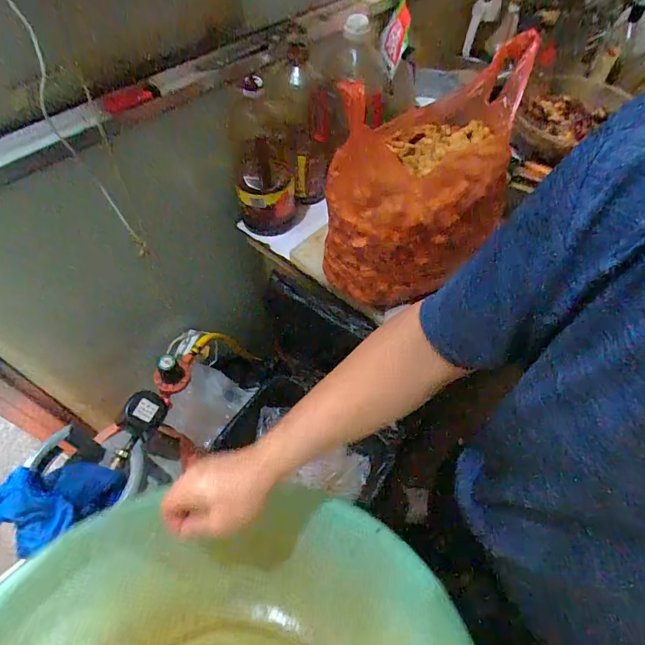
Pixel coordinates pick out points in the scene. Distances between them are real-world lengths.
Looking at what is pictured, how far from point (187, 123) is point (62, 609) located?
0.65 meters

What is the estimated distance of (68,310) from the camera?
795mm

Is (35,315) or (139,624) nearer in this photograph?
(139,624)

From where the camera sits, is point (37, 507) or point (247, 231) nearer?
point (37, 507)

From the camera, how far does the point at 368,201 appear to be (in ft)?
1.93

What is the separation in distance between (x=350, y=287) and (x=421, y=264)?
12.0 centimetres

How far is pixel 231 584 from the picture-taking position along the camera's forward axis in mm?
496

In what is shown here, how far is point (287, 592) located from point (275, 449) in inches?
8.76

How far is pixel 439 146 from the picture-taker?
2.093 feet

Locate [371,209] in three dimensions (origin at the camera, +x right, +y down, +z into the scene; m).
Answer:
(0.070, -0.161, 0.588)

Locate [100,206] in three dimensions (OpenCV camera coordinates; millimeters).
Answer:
(-371, -194, 689)

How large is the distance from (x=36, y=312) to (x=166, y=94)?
1.468 feet

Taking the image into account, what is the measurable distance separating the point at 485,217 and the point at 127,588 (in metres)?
0.66

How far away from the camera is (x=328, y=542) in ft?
1.62

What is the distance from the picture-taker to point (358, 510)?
48.5 cm

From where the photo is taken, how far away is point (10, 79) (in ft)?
1.68

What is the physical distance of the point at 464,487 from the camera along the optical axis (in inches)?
16.48

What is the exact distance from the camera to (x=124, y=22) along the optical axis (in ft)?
1.64

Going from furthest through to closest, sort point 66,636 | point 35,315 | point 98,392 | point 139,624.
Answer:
1. point 98,392
2. point 35,315
3. point 139,624
4. point 66,636

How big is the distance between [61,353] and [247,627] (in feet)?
2.06

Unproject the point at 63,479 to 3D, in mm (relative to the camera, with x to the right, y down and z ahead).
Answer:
(-382, 232, 607)

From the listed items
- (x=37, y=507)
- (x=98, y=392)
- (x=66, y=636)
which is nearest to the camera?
(x=66, y=636)

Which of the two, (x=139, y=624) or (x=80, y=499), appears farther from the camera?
(x=80, y=499)
